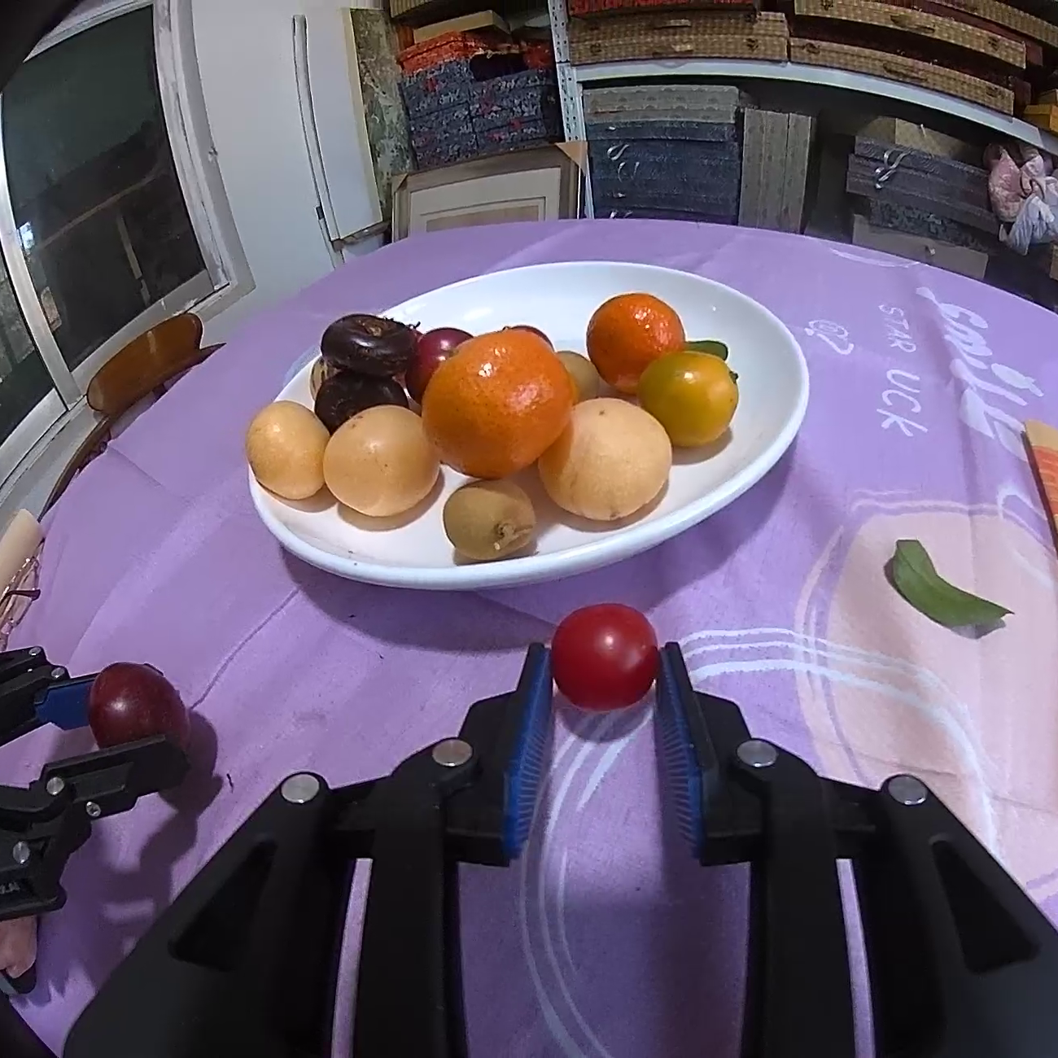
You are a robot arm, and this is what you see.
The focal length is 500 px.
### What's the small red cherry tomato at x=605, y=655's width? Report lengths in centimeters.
About 2.7 cm

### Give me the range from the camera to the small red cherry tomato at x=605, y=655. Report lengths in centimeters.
About 11.6 cm

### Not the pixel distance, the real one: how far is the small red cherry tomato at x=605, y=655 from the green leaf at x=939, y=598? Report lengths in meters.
About 0.118 m

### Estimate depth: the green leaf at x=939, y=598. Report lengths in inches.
About 5.6 in

